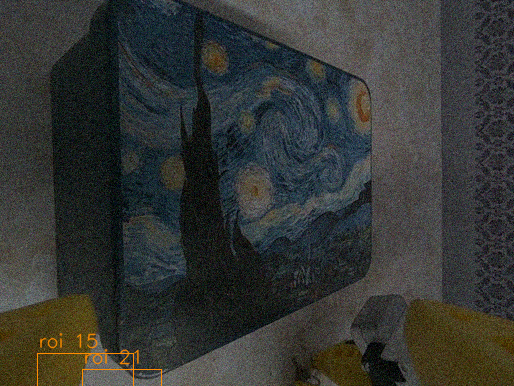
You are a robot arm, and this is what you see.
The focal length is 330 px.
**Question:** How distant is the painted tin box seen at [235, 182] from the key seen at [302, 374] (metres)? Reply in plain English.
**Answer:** Straight line: 0.233 m.

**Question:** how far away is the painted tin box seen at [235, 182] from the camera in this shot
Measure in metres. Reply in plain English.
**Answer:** Depth: 0.134 m.

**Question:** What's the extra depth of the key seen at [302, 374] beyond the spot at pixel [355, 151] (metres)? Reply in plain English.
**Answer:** 0.085 m farther.

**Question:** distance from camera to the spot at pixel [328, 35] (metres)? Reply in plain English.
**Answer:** Looks like 0.320 m.

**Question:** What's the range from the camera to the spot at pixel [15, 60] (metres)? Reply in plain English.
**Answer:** It's 0.140 m away.

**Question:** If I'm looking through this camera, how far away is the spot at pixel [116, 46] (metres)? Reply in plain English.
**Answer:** About 0.097 m.

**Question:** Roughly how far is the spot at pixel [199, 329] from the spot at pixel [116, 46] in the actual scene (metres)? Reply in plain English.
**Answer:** 0.100 m or so.

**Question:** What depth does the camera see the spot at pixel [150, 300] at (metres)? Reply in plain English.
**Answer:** Close to 0.108 m.

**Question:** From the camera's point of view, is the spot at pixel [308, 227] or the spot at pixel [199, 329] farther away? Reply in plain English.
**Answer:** Looks like the spot at pixel [308, 227].

